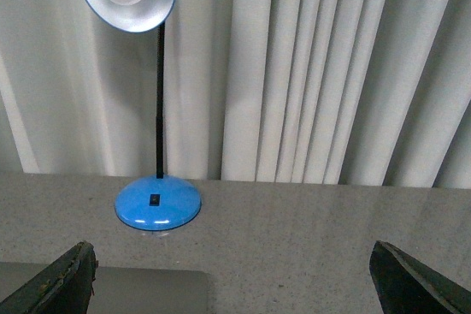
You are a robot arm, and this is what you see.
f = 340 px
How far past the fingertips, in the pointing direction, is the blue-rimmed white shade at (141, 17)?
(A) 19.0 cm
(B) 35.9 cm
(B) 35.9 cm
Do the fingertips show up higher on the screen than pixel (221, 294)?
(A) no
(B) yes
(B) yes
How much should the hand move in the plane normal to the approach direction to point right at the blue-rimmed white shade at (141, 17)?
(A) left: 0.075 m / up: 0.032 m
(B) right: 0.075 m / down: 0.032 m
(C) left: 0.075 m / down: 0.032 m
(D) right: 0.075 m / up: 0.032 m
(A) left: 0.075 m / up: 0.032 m
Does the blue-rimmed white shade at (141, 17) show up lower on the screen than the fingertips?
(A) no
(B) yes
(A) no
